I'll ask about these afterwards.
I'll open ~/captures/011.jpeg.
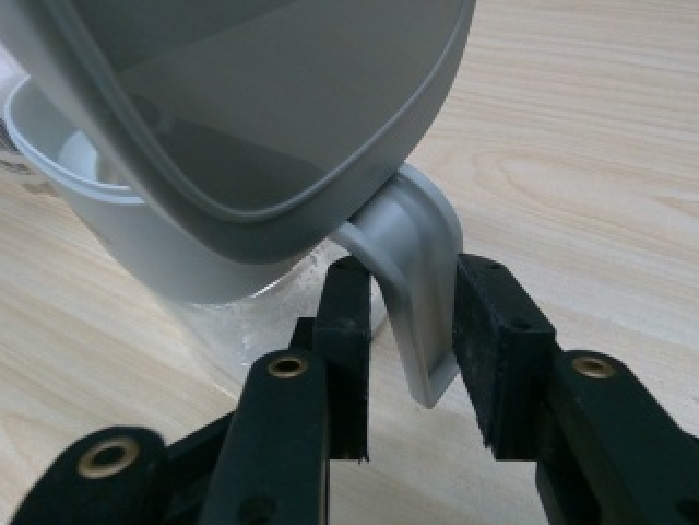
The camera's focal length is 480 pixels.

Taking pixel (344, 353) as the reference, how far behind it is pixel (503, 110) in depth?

Pixel (503, 110) is 17.2 centimetres farther back.

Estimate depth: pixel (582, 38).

Close to 27.6 centimetres.

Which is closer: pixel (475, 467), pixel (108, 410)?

Pixel (475, 467) is closest.

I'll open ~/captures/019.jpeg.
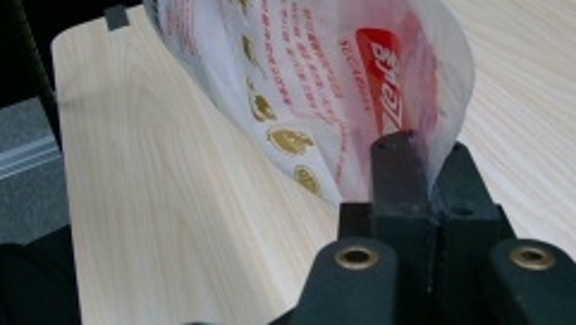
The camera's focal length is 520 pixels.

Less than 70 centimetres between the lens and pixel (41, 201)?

No

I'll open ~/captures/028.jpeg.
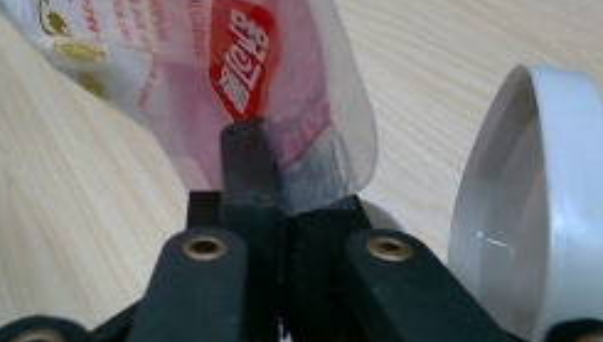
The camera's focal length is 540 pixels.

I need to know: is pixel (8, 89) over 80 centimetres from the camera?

No

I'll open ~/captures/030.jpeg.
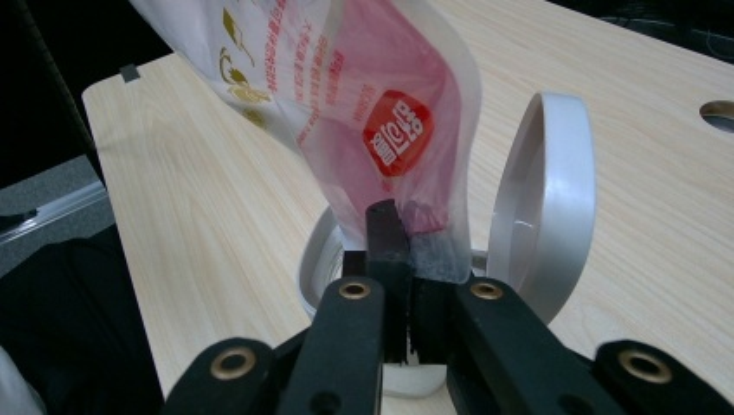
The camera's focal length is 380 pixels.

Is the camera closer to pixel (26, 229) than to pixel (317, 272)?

No

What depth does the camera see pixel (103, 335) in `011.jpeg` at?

19.8 centimetres or so.

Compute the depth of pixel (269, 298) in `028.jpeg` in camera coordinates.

Approximately 8.5 centimetres.

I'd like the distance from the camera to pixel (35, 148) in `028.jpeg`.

Pixel (35, 148) in `028.jpeg` sits about 34.4 centimetres away.

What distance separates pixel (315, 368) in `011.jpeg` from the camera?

Close to 7.0 centimetres.

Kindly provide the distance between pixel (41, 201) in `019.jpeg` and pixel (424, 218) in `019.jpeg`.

Looks like 136.5 centimetres.

